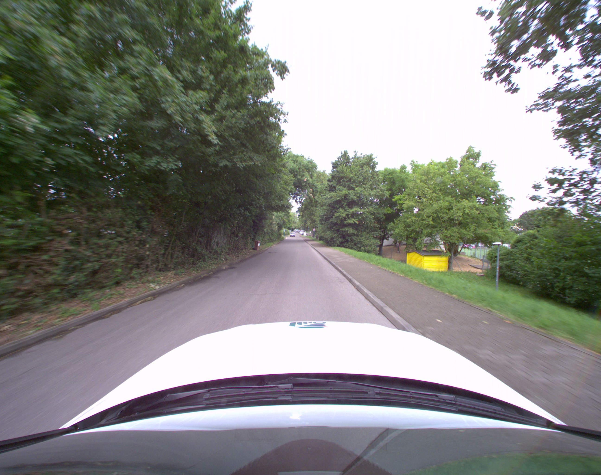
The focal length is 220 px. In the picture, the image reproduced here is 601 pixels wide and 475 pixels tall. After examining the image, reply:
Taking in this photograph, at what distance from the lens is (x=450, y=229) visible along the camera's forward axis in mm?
23890

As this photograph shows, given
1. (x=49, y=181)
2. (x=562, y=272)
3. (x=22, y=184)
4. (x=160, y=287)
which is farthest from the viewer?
(x=562, y=272)

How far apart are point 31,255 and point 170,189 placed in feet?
12.2

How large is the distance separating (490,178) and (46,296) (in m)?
37.1

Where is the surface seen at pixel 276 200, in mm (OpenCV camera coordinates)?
(-2126, -2691, 17100)

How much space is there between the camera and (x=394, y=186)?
3195 centimetres

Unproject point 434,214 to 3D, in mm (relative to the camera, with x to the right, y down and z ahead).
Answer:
(13330, -2200, 23018)

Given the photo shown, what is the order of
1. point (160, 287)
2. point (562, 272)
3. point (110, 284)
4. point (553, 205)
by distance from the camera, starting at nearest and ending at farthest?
point (110, 284), point (160, 287), point (553, 205), point (562, 272)

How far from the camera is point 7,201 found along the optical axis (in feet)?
11.4

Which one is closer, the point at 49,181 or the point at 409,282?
the point at 49,181

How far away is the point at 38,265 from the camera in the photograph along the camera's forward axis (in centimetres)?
410

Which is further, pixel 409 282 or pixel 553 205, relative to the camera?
pixel 553 205

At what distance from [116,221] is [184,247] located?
3581 millimetres

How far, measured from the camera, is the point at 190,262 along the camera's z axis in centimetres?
954

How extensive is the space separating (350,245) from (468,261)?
17.6m

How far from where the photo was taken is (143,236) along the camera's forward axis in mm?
6371

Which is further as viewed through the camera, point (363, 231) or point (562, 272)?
point (363, 231)

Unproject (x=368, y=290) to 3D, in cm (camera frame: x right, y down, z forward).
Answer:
(165, 139, 582)

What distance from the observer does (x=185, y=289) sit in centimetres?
662

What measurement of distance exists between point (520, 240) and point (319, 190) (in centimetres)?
3191

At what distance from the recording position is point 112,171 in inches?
204

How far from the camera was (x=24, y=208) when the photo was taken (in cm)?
375

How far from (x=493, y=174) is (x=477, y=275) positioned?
11579 mm
